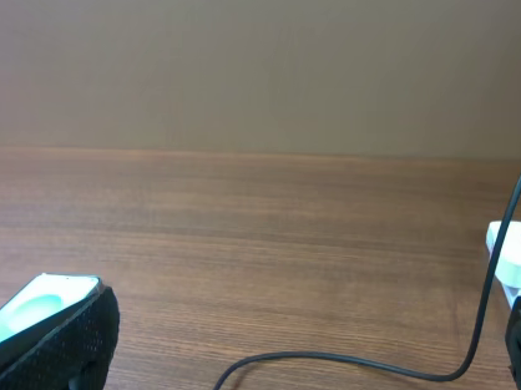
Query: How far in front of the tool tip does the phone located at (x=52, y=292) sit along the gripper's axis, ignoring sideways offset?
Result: 8.2 inches forward.
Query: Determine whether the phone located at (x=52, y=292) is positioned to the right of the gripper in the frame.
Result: nope
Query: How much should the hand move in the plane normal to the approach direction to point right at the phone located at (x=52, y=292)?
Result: 9.3 inches left; 7.2 inches down.
